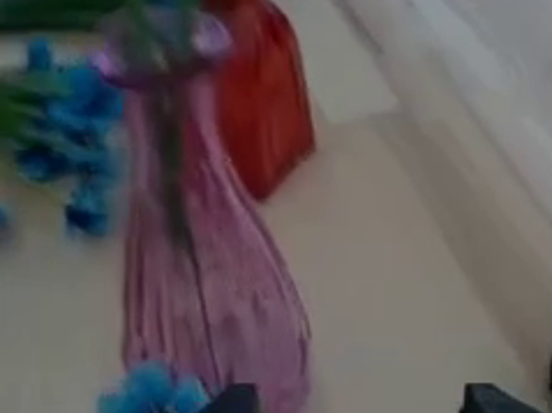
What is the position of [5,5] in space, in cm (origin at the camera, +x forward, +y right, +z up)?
(48.5, -16.8, 12.4)

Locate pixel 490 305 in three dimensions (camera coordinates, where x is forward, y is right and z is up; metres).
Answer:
(0.302, 0.088, -0.041)

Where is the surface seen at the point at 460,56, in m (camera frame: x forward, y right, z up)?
(0.437, 0.106, 0.085)

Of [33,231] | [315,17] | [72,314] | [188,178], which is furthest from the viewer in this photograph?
[315,17]

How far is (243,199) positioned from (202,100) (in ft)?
0.14

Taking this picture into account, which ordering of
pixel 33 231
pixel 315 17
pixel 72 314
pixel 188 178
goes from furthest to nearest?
1. pixel 315 17
2. pixel 33 231
3. pixel 72 314
4. pixel 188 178

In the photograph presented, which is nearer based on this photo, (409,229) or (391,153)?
(409,229)

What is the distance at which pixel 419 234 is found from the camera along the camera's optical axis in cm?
33.5

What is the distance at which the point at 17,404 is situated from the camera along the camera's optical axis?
0.918 feet

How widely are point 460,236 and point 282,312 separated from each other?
120 mm

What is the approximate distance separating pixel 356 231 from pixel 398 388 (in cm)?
8.5

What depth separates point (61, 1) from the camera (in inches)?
18.83

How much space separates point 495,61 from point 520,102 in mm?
42

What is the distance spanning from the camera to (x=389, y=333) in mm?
295

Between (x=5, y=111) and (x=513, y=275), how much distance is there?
0.26 meters

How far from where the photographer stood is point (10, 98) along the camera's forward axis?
38.4cm

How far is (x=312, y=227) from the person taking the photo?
0.34 meters

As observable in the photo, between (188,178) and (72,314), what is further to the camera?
(72,314)

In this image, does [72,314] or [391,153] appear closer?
[72,314]

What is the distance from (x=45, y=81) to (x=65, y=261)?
105 mm

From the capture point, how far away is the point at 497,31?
456 mm

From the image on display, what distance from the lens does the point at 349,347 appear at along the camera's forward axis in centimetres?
29.1

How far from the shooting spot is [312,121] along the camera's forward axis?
0.40 meters
